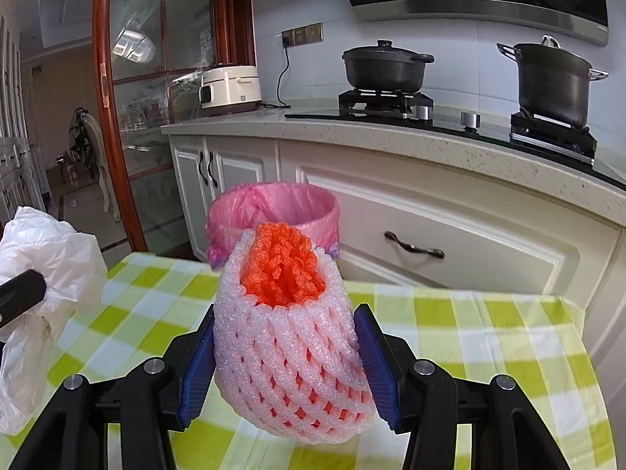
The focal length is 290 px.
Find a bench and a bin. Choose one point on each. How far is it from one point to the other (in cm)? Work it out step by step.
Bench: at (497, 353), depth ~ 25.8 cm
Bin: at (287, 208), depth ~ 62.6 cm
Offset in the image plane ~ 32.5 cm
Depth offset = 62.6 - 25.8 = 36.8 cm
Straight-line distance = sqrt(offset in the image plane**2 + depth offset**2) = sqrt(32.5**2 + 36.8**2) = 49.1 cm
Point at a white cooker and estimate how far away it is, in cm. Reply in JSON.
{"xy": [231, 89], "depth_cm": 111.2}
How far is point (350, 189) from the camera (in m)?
0.576
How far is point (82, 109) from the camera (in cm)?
180.0
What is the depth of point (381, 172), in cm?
49.8
